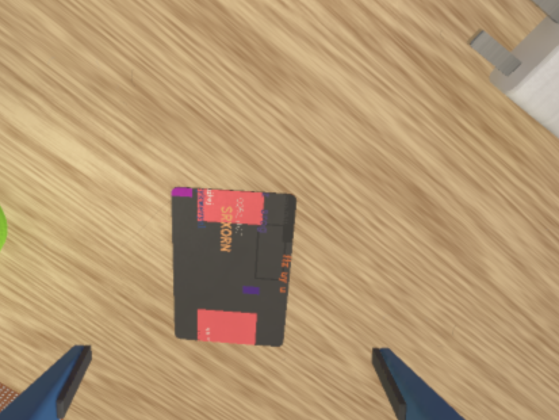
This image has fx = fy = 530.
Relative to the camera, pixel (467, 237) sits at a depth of 0.239 m.
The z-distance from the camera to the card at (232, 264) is 0.246 m.
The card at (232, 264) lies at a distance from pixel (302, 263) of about 0.032 m.
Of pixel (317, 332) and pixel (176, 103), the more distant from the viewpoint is pixel (317, 332).
